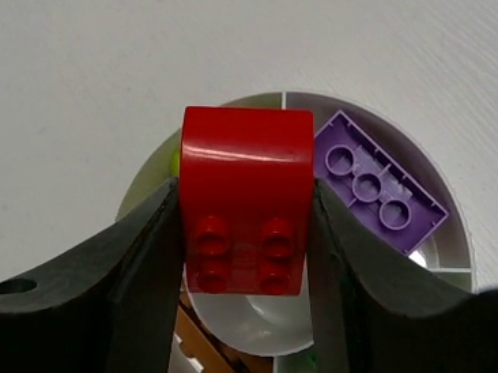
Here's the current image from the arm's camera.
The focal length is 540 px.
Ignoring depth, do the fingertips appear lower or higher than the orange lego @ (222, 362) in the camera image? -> The fingertips are higher in the camera image.
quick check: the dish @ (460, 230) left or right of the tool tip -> The answer is right.
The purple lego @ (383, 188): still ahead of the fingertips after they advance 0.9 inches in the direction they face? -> Yes.
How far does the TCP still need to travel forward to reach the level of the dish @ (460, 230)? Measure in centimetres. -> Roughly 1.9 centimetres ahead of the tips.
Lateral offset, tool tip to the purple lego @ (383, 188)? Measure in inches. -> Best guess: 2.1 inches right.
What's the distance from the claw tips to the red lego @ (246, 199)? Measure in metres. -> 0.018 metres in a straight line.
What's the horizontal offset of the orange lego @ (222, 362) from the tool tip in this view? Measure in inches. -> I'd say 0.6 inches left.
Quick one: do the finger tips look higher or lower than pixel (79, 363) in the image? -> In the image, the finger tips appear higher than pixel (79, 363).
